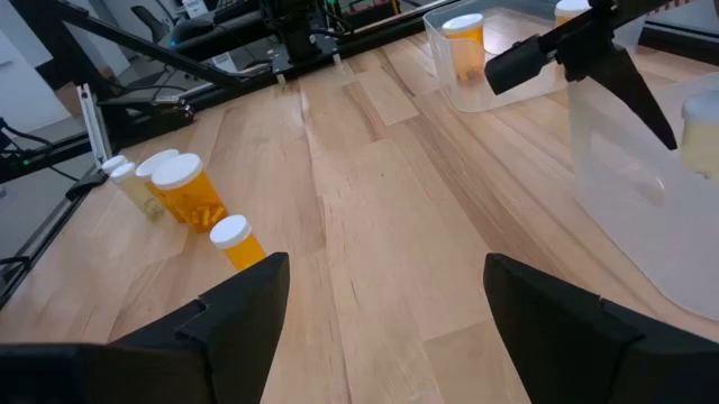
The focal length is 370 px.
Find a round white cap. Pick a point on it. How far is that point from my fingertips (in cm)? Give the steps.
Where the fingertips would meet: pixel (394, 266), depth ≈ 10.9 cm
Round white cap: pixel (230, 230), depth ≈ 24.0 cm
Forward = object depth - fingertip depth = 24.0 - 10.9 = 13.1 cm
Right of the fingertips ≈ -9.4 cm
Down from the fingertips ≈ -0.1 cm
Distance = sqrt(forward^2 + right^2 + down^2) = sqrt(13.1^2 + (-9.4)^2 + (-0.1)^2) = 16.1 cm
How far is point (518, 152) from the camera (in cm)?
31.5
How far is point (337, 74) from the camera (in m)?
0.615
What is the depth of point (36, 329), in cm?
31.6
